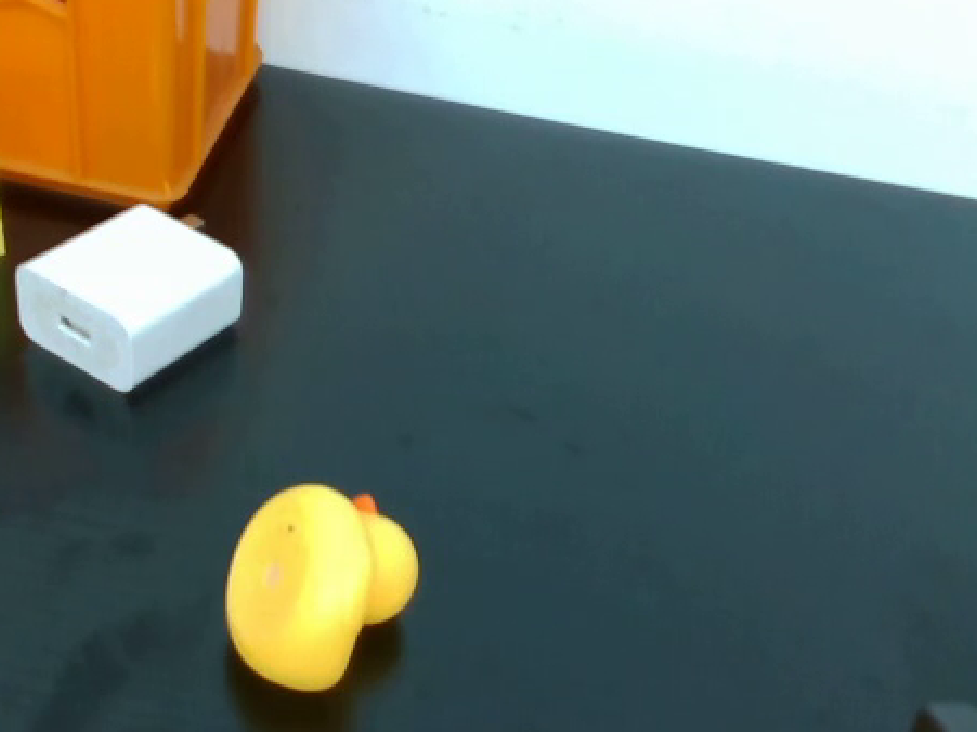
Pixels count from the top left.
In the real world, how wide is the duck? approximately 54 mm
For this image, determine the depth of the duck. approximately 327 mm
